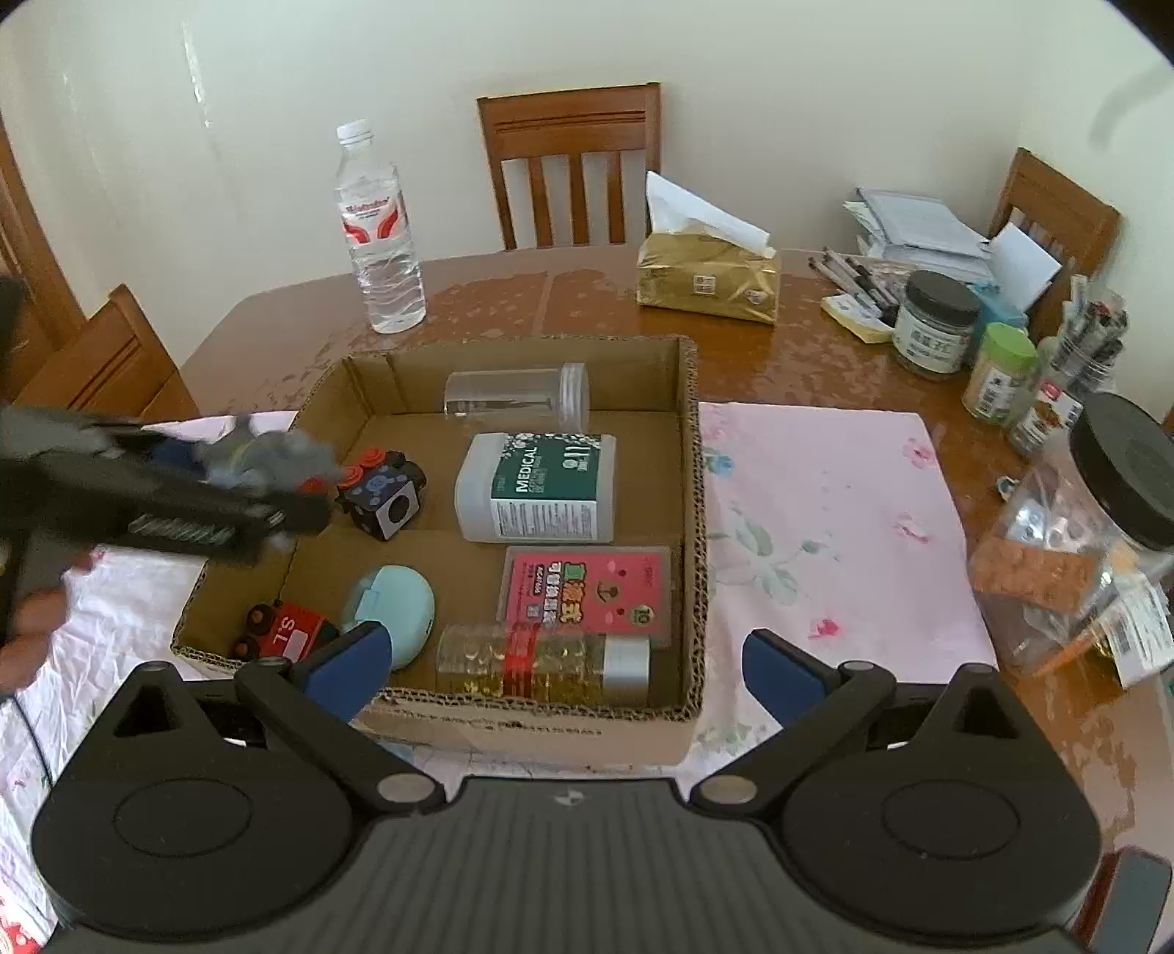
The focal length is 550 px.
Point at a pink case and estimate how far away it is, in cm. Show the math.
Position in the image: (588, 595)
Edges: (505, 586), (671, 596)
Size in the image = √((671 - 505)² + (596 - 586)²) = 166 px
Real size ≈ 8.4 cm
Distance = focal length × real size / size in the image = 550 × 8.4 / 166 = 27.8 cm
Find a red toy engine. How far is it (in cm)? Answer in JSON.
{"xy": [290, 632], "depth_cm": 25.4}
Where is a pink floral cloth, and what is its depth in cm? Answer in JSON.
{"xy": [830, 529], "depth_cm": 31.1}
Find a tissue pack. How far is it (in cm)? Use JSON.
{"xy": [709, 283], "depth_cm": 44.8}
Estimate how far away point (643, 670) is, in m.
0.214
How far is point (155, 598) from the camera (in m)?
0.319
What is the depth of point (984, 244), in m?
0.821
